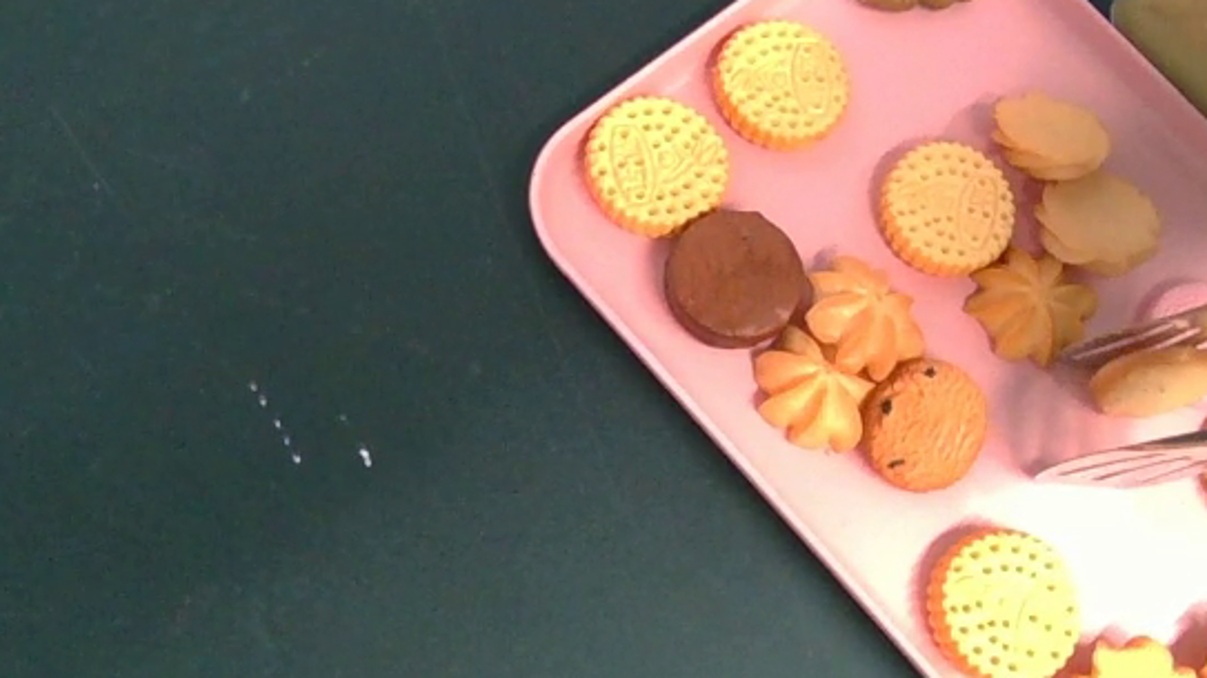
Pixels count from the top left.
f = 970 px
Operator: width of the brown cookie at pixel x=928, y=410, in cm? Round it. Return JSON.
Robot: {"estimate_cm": 4}
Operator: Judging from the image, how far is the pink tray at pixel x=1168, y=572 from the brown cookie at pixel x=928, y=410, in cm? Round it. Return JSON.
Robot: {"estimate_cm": 10}
